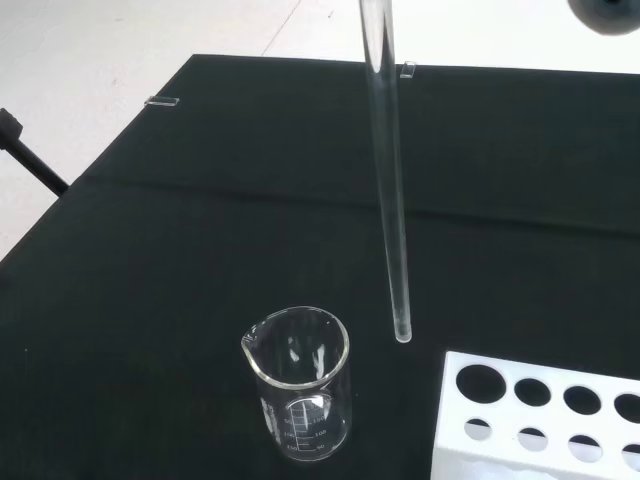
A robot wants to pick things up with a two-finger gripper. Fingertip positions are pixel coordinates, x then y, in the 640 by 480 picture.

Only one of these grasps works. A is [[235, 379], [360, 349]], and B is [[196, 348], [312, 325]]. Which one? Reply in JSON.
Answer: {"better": "A", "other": "slips"}

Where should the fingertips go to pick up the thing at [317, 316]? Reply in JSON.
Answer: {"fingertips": [[234, 382], [363, 357]]}

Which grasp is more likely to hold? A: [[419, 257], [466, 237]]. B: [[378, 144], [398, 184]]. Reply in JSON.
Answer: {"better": "B", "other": "misses"}

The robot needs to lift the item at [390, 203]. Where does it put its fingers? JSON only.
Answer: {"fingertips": [[371, 224], [412, 220]]}

